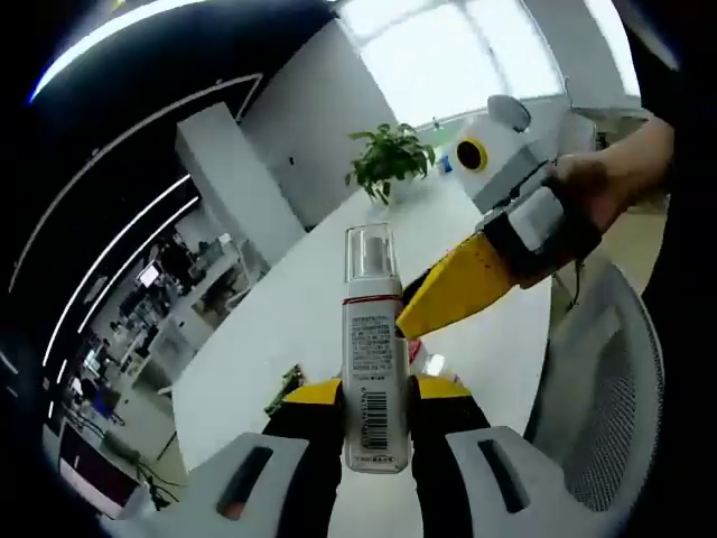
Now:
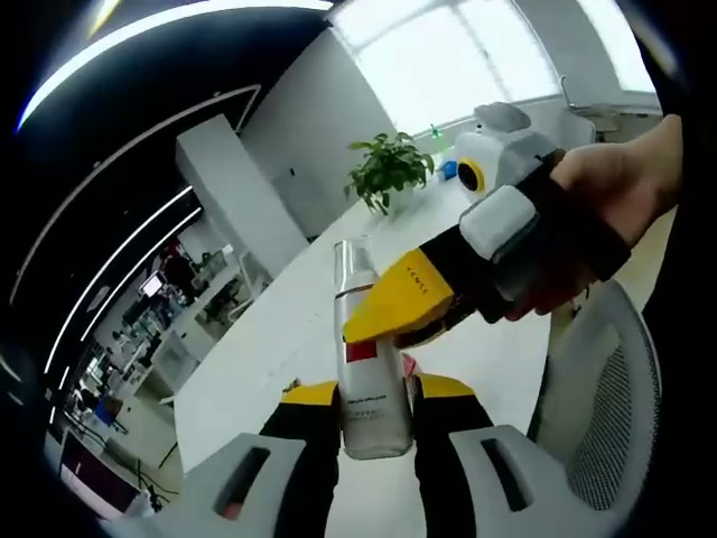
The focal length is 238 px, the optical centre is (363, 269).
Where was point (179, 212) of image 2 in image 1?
[177, 200]
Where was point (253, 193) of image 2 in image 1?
[252, 182]
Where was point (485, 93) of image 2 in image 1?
[488, 90]
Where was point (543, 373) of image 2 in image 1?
[544, 359]
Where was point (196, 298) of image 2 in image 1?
[193, 287]
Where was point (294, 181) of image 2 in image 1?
[292, 169]
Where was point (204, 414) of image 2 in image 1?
[201, 401]
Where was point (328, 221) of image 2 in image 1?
[327, 210]
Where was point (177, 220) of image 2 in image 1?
[175, 208]
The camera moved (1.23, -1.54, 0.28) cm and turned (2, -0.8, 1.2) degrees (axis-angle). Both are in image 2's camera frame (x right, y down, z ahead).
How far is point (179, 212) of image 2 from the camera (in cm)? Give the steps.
In image 1: (177, 200)
Lens distortion: too large to triangulate
Depth by eye ≈ 450.6 cm
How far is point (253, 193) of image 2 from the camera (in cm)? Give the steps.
In image 1: (252, 182)
Lens distortion: too large to triangulate
Depth by eye ≈ 272.7 cm
